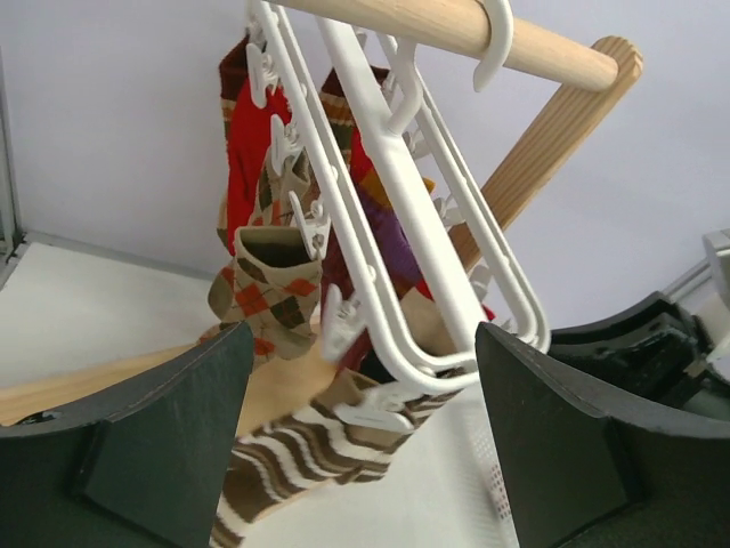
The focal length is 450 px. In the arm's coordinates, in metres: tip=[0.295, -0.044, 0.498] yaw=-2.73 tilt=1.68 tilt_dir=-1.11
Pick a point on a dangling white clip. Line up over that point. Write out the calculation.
Dangling white clip: pixel (500, 33)
Where the gripper would land: below the image
Error right in the image ≈ 0.050 m
Error up in the image ≈ 0.169 m
Image right, in the arm's axes = (cos(yaw), sin(yaw)) = (cos(-2.73), sin(-2.73)) = (-0.916, -0.400)
Image up, in the arm's axes = (-sin(yaw), cos(yaw)) = (0.400, -0.916)
Move = error right × image right + error up × image up = 0.050 × (-0.916, -0.400) + 0.169 × (0.400, -0.916) = (0.022, -0.175) m
Goal = tip + move = (0.295, -0.044) + (0.022, -0.175) = (0.317, -0.219) m
Distance to move = √(0.022² + (-0.175)²) = 0.176 m
Lined up already (within 0.02 m)? 0.176 ≥ 0.02, so no
